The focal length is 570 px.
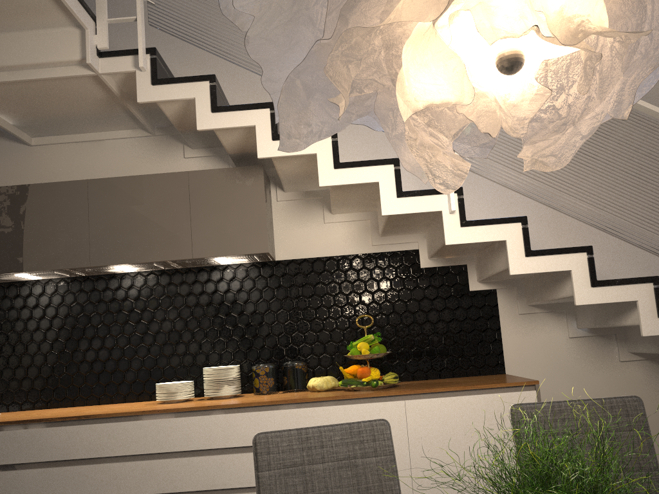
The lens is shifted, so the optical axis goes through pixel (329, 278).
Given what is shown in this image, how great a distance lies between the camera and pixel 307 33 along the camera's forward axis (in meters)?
1.17

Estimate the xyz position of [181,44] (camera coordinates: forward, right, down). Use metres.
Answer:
(3.85, -1.00, -1.58)

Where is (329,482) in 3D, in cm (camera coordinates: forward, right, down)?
(169, 0, 61)

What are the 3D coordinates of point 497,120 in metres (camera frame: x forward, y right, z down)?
(1.22, 0.36, -0.34)

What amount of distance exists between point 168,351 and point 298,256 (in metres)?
1.02

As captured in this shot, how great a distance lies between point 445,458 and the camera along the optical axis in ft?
9.58

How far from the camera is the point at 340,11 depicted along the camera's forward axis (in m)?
1.02

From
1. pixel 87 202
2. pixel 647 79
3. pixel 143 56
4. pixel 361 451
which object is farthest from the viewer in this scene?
pixel 87 202

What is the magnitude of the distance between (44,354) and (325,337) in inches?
70.5

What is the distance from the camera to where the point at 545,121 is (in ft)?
4.02

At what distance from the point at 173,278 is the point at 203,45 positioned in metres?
1.46

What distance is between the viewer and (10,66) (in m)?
2.86

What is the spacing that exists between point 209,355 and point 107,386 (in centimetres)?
67

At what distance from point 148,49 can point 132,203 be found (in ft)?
2.95

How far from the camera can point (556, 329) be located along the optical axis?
3.58 meters

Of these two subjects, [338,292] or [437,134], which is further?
[338,292]

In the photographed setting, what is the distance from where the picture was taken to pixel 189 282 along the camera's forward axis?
3649 mm

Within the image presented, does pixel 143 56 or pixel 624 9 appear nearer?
pixel 624 9

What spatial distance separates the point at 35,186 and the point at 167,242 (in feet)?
2.84

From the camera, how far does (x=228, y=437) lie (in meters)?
2.96

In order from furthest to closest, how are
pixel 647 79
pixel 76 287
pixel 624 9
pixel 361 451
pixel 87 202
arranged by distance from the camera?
1. pixel 76 287
2. pixel 87 202
3. pixel 361 451
4. pixel 647 79
5. pixel 624 9

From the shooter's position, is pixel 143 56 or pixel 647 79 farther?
pixel 143 56

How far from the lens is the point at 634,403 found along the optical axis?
185 centimetres
